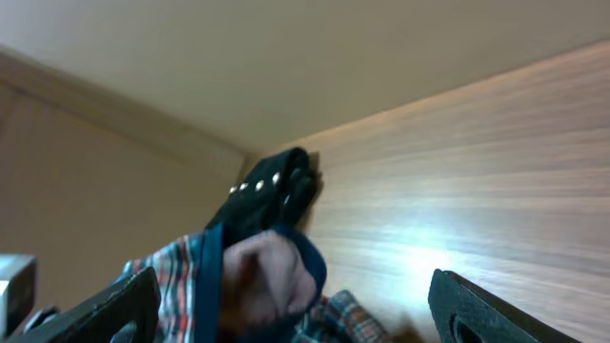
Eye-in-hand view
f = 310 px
What is the depth value of the spot at (x=175, y=179) (m)? Reply in plain English.
Answer:
The range from the camera to the spot at (x=175, y=179) is 0.976 m.
Let me know the depth of the spot at (x=162, y=272). (in m) Reply in plain English.
Answer:
Relative to the camera, the spot at (x=162, y=272) sits at a depth of 0.254 m.
The spot at (x=44, y=31) is it farther from camera than the spot at (x=110, y=328)? Yes or no?
Answer:
yes
The spot at (x=243, y=115) from the spot at (x=93, y=198), distance (m)? Reply in plain English.
Answer:
The Euclidean distance from the spot at (x=243, y=115) to the spot at (x=93, y=198) measures 0.503 m.
quick q: the spot at (x=348, y=278) under 0.83 m from the cam? Yes or no?
Answer:
yes
What's the z-distance of the spot at (x=243, y=115) from the camera (m)? Reply in plain English.
Answer:
Measured from the camera, the spot at (x=243, y=115) is 0.774 m away.
